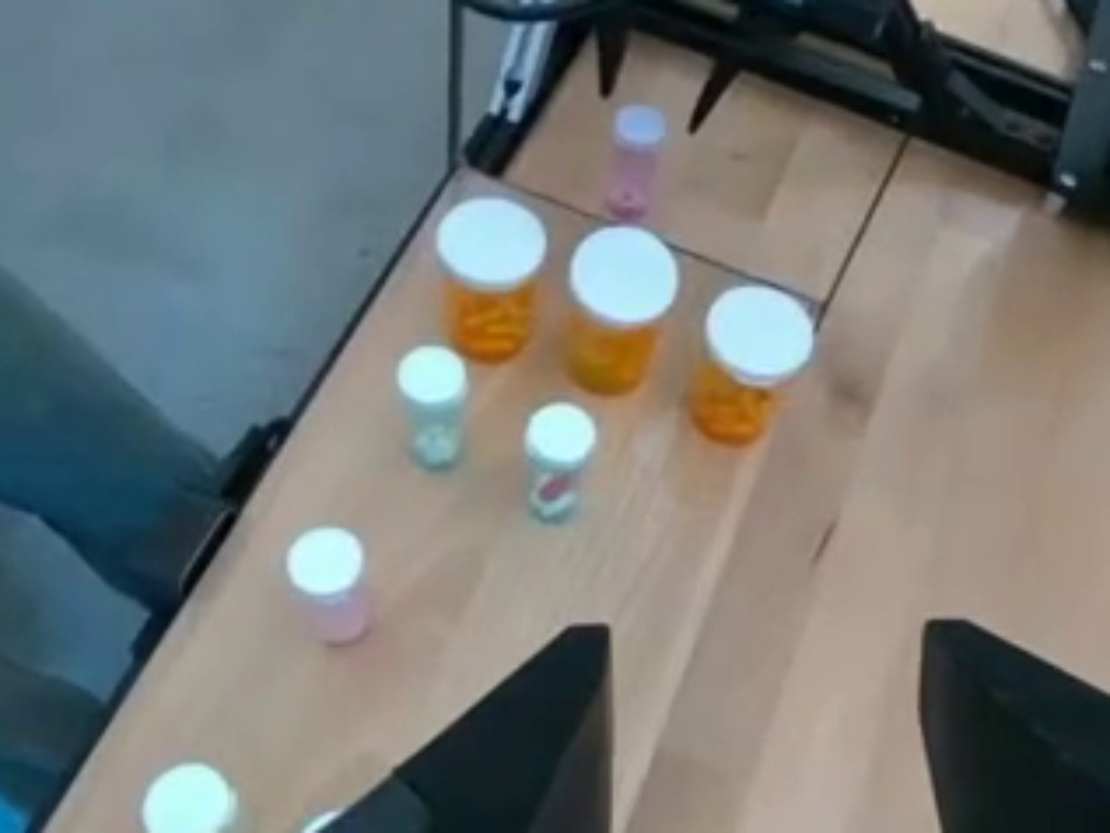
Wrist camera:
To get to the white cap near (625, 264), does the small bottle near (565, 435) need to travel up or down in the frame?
up
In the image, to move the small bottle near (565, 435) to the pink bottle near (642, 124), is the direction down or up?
up
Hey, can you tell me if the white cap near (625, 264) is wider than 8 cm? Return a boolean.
false
